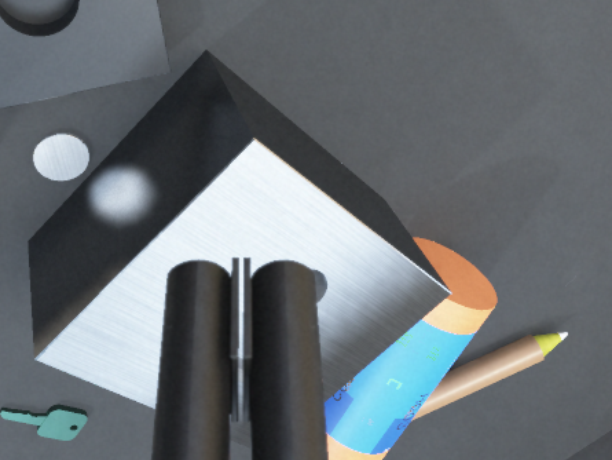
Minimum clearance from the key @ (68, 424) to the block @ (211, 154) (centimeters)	6.9 centimetres
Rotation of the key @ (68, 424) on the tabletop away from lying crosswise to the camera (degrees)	38 degrees
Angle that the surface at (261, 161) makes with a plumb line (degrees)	90 degrees
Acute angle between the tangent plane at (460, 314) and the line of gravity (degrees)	79 degrees
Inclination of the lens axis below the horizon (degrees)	48 degrees
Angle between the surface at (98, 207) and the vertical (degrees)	0 degrees
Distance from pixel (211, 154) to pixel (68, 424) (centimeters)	19.4 centimetres
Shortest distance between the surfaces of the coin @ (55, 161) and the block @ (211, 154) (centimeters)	0.4 centimetres
